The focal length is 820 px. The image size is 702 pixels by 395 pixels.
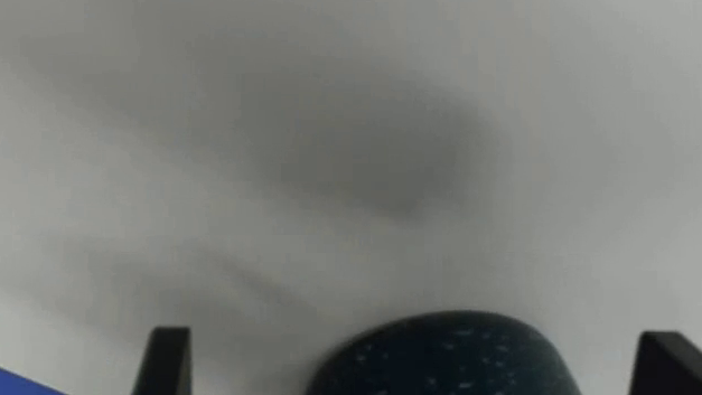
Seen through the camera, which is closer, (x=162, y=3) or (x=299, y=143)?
(x=162, y=3)

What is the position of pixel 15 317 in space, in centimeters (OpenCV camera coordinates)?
(-9.7, 3.4, 22.6)

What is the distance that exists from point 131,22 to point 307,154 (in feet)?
0.181

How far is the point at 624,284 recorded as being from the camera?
262mm

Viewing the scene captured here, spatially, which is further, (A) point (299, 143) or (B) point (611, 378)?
(B) point (611, 378)

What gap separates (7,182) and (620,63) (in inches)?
5.89

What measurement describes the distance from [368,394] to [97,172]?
10.1 cm

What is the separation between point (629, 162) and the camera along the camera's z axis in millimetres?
228

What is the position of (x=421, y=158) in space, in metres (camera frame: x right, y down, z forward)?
(0.017, -0.010, 0.214)

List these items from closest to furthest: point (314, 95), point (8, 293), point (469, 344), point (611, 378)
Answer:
point (314, 95), point (8, 293), point (469, 344), point (611, 378)

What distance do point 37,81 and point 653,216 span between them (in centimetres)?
17.0

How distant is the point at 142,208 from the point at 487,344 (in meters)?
0.109

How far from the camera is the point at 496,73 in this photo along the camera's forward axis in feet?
0.659

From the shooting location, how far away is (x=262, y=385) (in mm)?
266

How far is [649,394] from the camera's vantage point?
6.20 inches

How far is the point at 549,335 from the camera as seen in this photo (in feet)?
0.894

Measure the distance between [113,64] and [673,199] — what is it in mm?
156

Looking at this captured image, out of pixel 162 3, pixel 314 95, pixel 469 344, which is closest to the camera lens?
pixel 162 3

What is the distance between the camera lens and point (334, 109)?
0.653 ft

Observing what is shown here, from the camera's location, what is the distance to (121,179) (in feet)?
0.658

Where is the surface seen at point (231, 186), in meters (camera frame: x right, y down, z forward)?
(-0.031, -0.003, 0.209)

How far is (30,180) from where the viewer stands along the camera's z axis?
196mm

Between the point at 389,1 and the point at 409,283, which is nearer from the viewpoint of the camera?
the point at 389,1
